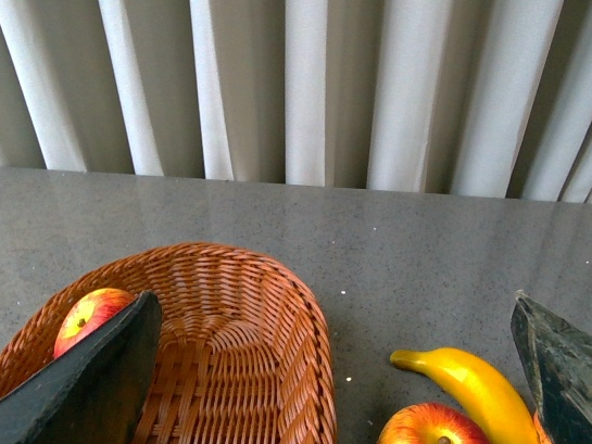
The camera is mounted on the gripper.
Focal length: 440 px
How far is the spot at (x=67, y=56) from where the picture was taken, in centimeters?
61.1 centimeters

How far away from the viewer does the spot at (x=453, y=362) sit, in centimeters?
35.6 centimeters

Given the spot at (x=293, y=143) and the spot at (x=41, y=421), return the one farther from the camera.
the spot at (x=293, y=143)

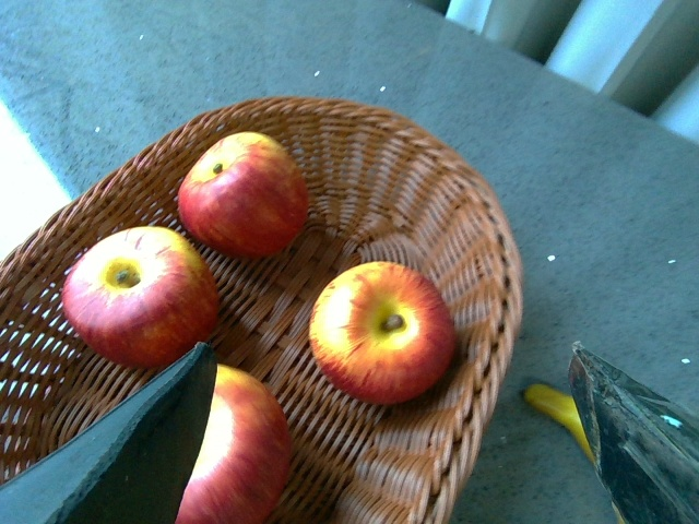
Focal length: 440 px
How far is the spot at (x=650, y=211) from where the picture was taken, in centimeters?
38.1 centimeters

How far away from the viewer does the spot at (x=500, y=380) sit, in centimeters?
20.8 centimeters

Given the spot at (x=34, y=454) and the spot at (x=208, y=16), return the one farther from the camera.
the spot at (x=208, y=16)

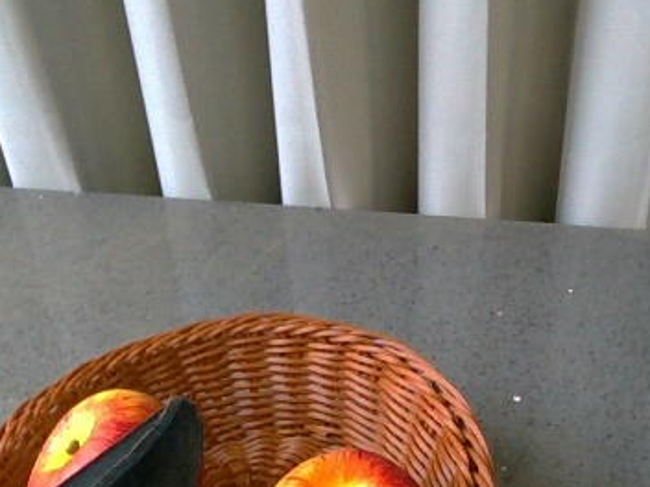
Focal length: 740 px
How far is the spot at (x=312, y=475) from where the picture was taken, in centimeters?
30.1 centimeters

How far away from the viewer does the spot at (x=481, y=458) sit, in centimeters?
31.3 centimeters

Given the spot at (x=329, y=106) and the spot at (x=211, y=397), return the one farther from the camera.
the spot at (x=329, y=106)

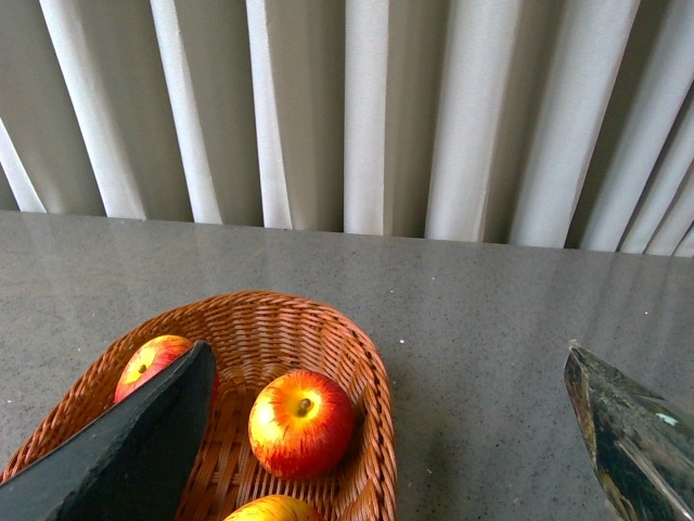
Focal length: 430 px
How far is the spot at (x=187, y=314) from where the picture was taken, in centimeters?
39.8 centimeters

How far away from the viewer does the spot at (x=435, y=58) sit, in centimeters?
55.5 centimeters

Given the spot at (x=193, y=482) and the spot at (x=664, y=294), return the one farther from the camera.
the spot at (x=664, y=294)

